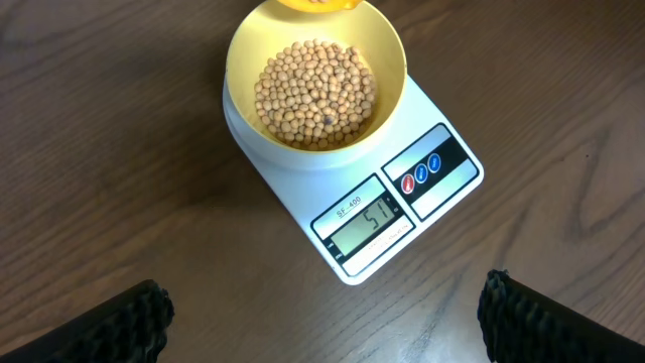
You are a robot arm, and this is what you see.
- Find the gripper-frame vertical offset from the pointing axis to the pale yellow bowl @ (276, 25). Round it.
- Up by 0.07 m.
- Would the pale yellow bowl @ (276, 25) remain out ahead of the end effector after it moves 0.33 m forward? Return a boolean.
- False
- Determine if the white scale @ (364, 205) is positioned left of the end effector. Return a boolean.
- False
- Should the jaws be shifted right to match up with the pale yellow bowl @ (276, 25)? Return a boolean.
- False
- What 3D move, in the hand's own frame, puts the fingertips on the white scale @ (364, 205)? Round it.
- Right by 0.03 m; down by 0.06 m; forward by 0.16 m.
